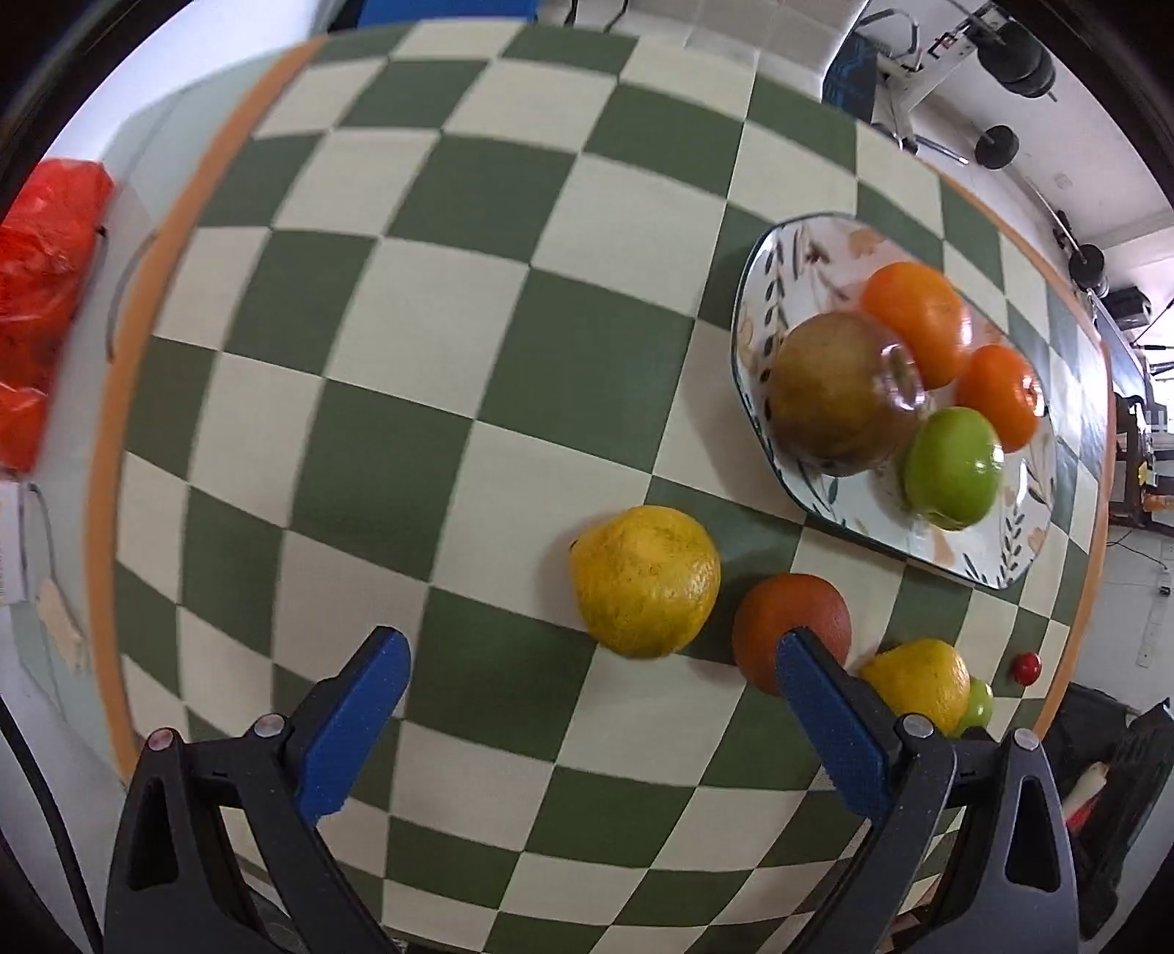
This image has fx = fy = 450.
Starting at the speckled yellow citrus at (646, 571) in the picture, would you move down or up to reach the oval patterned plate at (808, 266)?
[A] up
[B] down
A
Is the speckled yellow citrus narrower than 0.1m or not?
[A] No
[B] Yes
B
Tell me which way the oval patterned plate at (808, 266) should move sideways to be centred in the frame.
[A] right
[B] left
B
